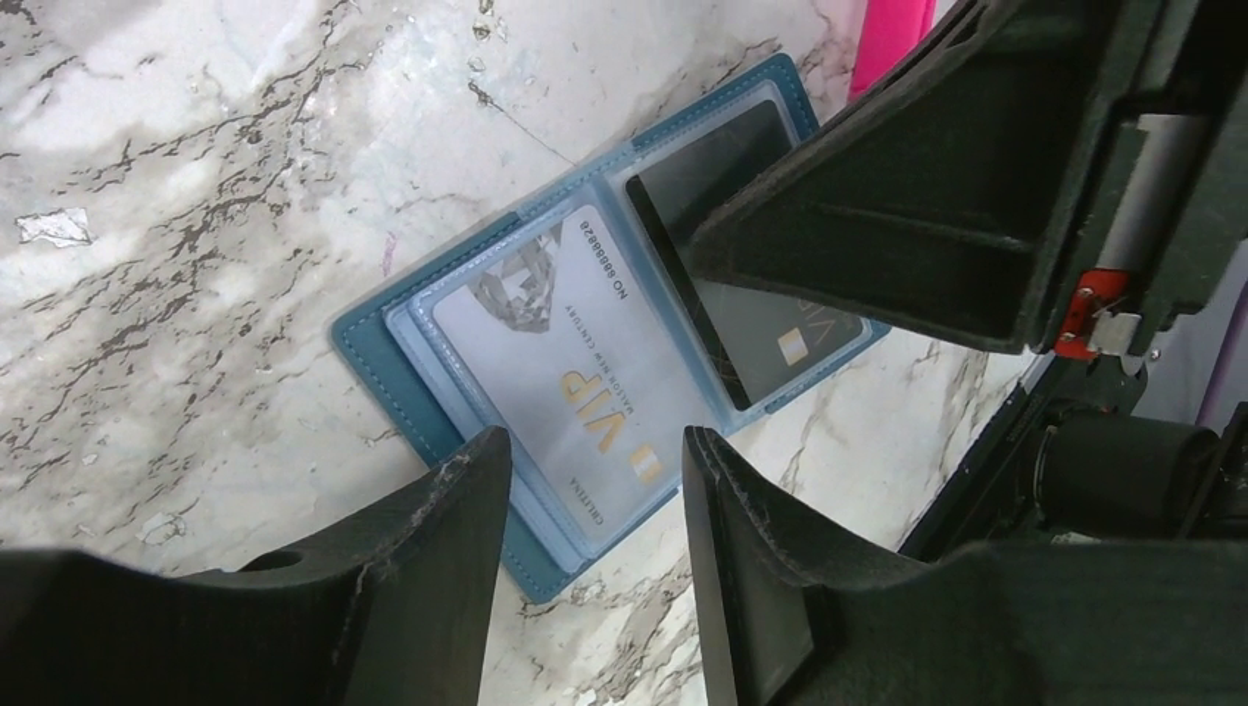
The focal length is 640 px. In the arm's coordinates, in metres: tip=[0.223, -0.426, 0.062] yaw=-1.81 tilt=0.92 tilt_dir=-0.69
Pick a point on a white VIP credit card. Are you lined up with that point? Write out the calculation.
White VIP credit card: pixel (552, 330)
Going straight down, the gripper lands at: (537, 418)
Gap right in the image ≈ 0.004 m
Gap up in the image ≈ 0.025 m
Image right, in the arm's axes = (cos(yaw), sin(yaw)) = (cos(-1.81), sin(-1.81)) = (-0.237, -0.972)
Image up, in the arm's axes = (-sin(yaw), cos(yaw)) = (0.972, -0.237)
Move = gap right × image right + gap up × image up = 0.004 × (-0.237, -0.972) + 0.025 × (0.972, -0.237) = (0.023, -0.010) m
Goal = tip + move = (0.223, -0.426) + (0.023, -0.010) = (0.246, -0.436) m
Distance to move = √(0.023² + (-0.010)²) = 0.025 m
Lined up (within 0.02 m)? 0.025 ≥ 0.02, so no
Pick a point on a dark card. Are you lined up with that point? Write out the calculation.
Dark card: pixel (768, 334)
Going straight down, the gripper lands at: (537, 418)
Gap right in the image ≈ 0.079 m
Gap up in the image ≈ 0.022 m
Image right, in the arm's axes = (cos(yaw), sin(yaw)) = (cos(-1.81), sin(-1.81)) = (-0.237, -0.972)
Image up, in the arm's axes = (-sin(yaw), cos(yaw)) = (0.972, -0.237)
Move = gap right × image right + gap up × image up = 0.079 × (-0.237, -0.972) + 0.022 × (0.972, -0.237) = (0.003, -0.082) m
Goal = tip + move = (0.223, -0.426) + (0.003, -0.082) = (0.226, -0.508) m
Distance to move = √(0.003² + (-0.082)²) = 0.082 m
Lined up (within 0.02 m)? 0.082 ≥ 0.02, so no
